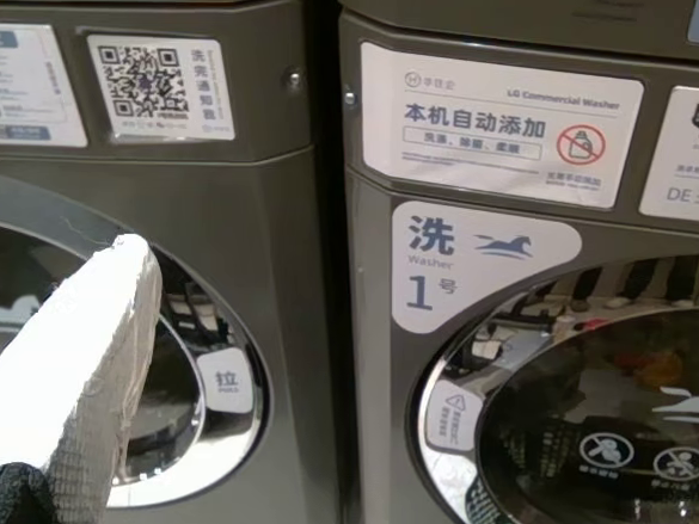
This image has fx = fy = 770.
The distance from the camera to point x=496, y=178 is 0.578 meters.
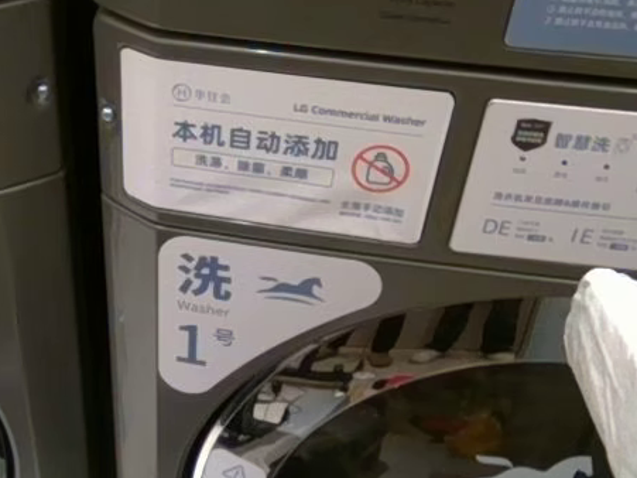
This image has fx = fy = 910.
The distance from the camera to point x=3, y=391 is 0.741 meters.
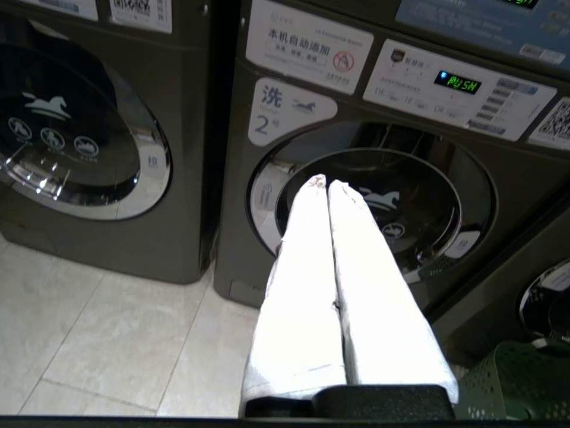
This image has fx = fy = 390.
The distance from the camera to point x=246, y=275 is 1.182 meters.
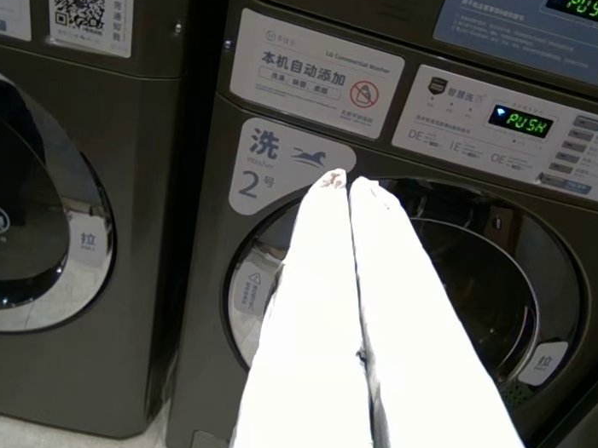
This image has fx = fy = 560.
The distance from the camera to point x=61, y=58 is 0.698 meters.
